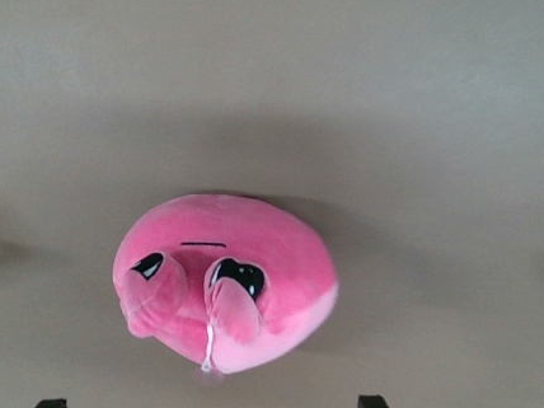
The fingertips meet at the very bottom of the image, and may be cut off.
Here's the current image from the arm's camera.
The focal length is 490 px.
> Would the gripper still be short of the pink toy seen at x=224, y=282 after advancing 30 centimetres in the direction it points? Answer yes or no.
no
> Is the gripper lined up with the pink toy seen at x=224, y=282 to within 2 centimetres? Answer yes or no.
yes
